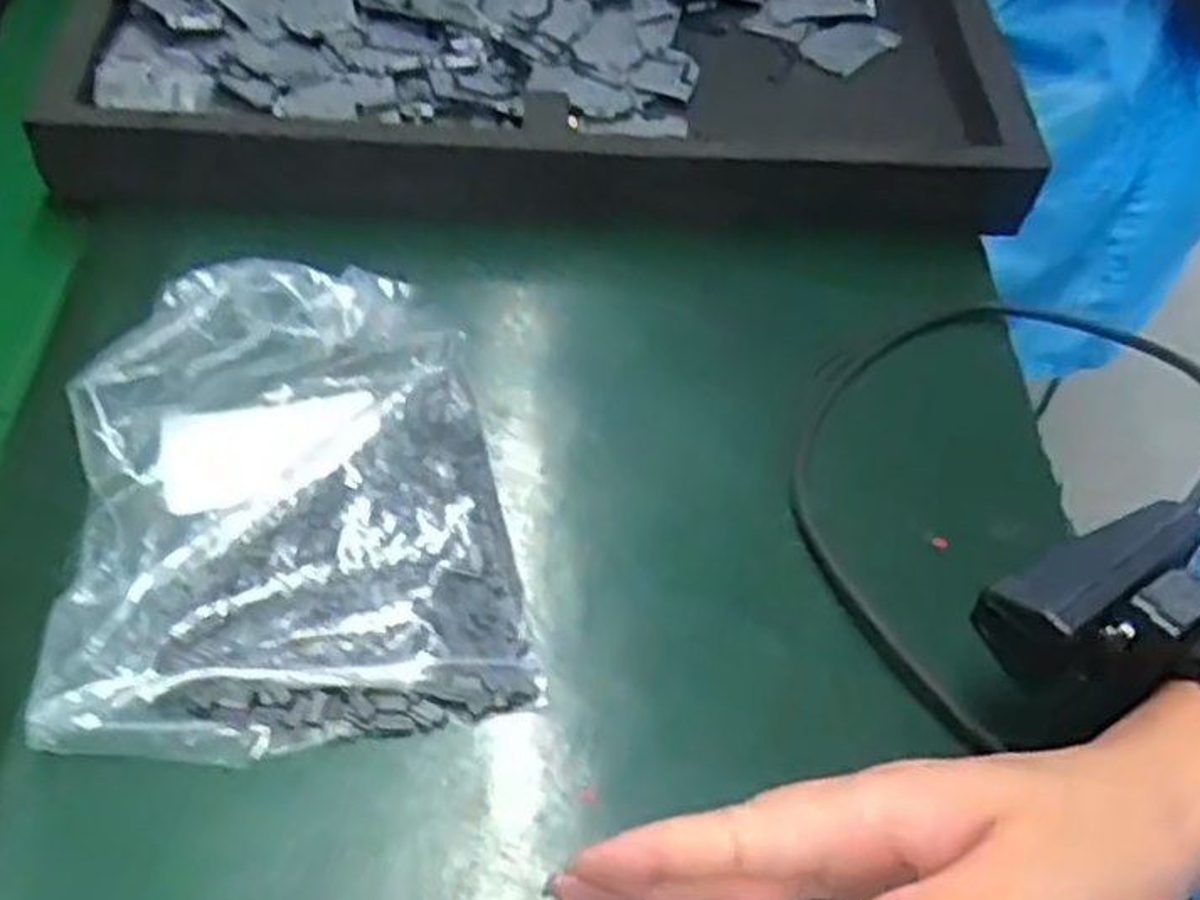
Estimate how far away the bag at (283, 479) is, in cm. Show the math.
Endpoints: (35, 665), (541, 668)
Physical size ≈ 16.8 cm
Size in the image = sqrt((541 - 35)^2 + (668 - 665)^2) = 506 px
Focal length ≈ 1120 px
Distance from the camera = focal length * physical size / size in the image = 1120 * 16.8 / 506 = 37.2 cm
